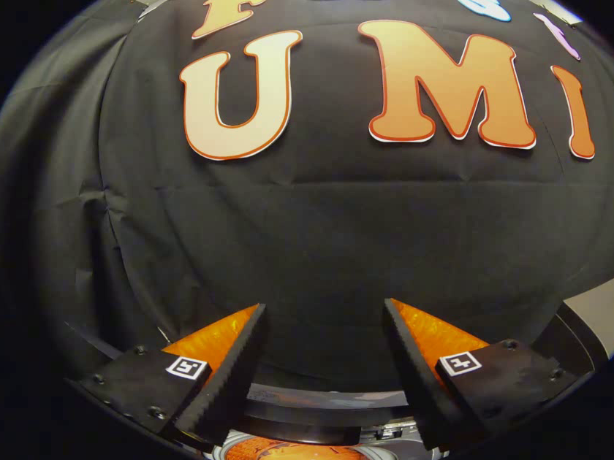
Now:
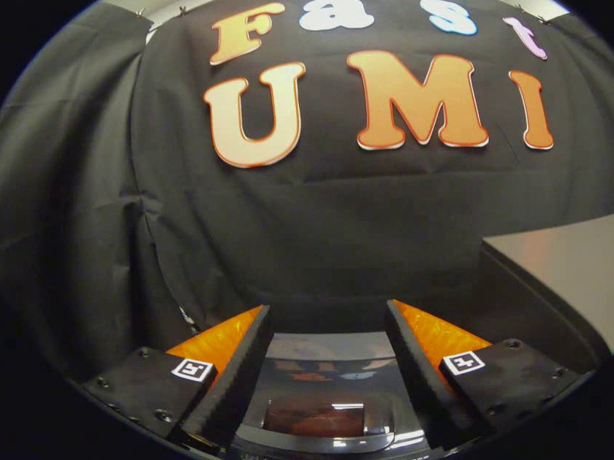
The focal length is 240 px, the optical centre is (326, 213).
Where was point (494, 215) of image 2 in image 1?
[531, 235]
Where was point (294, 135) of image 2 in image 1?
[281, 119]
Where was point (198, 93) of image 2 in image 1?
[176, 72]
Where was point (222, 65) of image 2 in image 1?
[205, 38]
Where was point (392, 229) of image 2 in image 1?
[406, 251]
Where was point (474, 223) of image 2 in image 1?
[507, 244]
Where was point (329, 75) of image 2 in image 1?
[333, 45]
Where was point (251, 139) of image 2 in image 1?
[227, 125]
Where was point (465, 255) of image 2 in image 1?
[491, 284]
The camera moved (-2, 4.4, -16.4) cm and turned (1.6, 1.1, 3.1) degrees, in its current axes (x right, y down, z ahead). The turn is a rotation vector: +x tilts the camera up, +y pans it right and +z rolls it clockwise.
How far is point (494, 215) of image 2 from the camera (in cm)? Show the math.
Match in image 1: (531, 235)
Lens distortion: too large to triangulate
Depth ≈ 57.9 cm
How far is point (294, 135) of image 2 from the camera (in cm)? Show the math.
Match in image 1: (281, 119)
Lens distortion: too large to triangulate
Depth ≈ 59.1 cm
